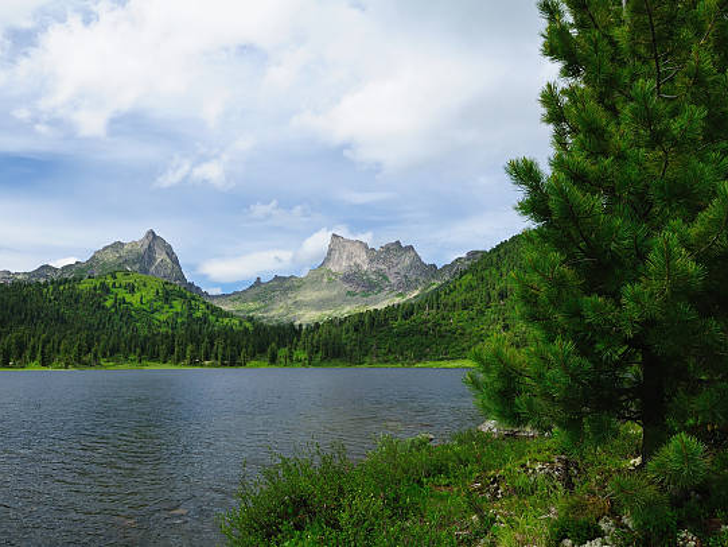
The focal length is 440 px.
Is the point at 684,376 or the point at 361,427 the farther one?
the point at 361,427

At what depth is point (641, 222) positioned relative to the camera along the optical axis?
1027cm

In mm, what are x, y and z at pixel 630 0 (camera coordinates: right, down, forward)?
(7405, -7576, 12434)

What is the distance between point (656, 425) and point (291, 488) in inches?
472

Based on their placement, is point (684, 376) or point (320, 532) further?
point (320, 532)

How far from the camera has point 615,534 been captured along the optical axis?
10.8m

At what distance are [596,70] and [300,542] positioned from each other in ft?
51.3

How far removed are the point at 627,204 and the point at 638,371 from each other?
441 cm

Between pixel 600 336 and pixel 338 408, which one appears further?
pixel 338 408

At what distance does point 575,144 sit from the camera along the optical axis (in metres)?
11.6

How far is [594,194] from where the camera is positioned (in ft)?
35.3

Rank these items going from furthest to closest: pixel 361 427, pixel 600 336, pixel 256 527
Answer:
pixel 361 427
pixel 256 527
pixel 600 336

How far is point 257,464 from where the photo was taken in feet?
114

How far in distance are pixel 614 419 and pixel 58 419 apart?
6949 centimetres

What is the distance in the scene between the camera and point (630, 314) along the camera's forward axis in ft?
28.6

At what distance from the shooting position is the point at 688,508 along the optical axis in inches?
426

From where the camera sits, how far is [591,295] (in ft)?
34.4

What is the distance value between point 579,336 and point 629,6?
30.7 ft

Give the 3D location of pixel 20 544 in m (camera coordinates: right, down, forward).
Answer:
(-15.98, 12.62, 20.32)

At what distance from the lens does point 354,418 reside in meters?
60.2

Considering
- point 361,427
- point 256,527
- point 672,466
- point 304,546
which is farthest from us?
point 361,427

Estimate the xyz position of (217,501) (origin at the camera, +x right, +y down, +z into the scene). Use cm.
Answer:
(-871, 1354, 2612)

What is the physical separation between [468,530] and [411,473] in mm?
7672
